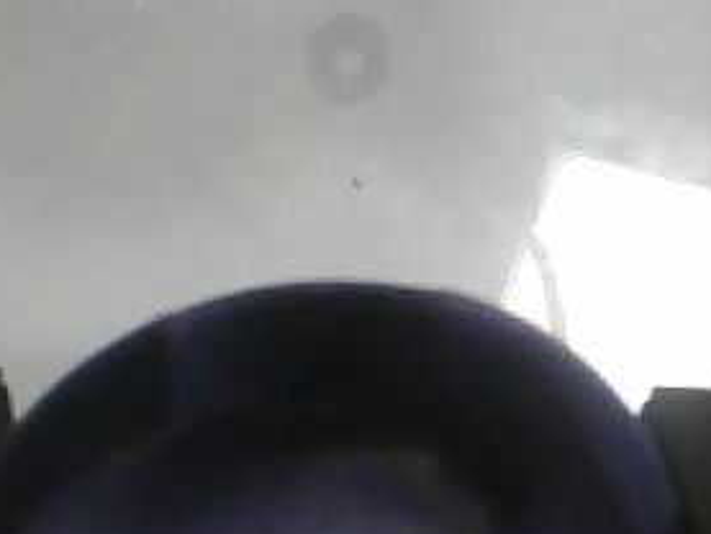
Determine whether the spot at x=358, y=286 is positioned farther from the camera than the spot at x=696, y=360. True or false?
False
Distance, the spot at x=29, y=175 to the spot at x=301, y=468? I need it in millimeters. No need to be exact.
76 millimetres
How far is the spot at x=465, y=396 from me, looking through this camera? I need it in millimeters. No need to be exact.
98 millimetres
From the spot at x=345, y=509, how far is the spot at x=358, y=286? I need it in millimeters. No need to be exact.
18 millimetres
